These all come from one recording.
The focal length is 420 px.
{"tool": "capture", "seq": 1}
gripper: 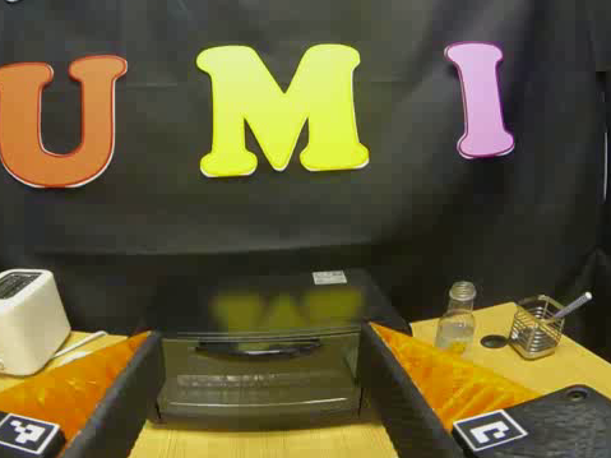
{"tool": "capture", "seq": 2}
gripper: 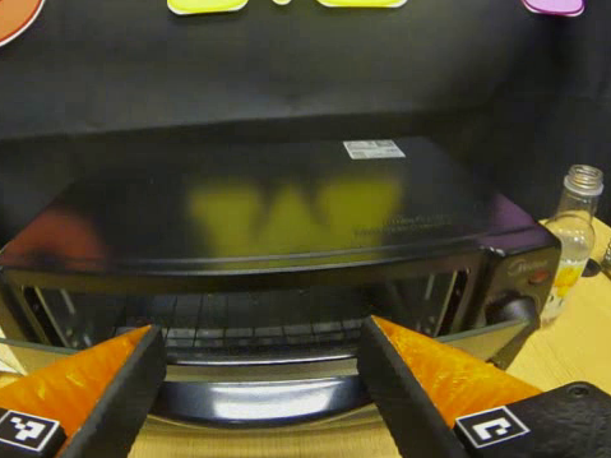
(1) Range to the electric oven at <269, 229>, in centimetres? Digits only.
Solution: 21.2
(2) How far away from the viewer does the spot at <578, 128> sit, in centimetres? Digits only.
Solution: 60.1
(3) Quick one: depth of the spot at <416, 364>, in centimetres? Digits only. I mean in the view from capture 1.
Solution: 12.3
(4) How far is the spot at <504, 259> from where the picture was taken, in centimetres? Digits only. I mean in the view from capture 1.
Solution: 88.3
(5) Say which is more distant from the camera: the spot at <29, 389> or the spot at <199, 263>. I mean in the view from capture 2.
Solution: spot at <199, 263>
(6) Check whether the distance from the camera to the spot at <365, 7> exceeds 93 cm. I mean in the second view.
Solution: Nope
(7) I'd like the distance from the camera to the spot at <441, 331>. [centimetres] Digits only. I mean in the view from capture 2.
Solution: 23.3
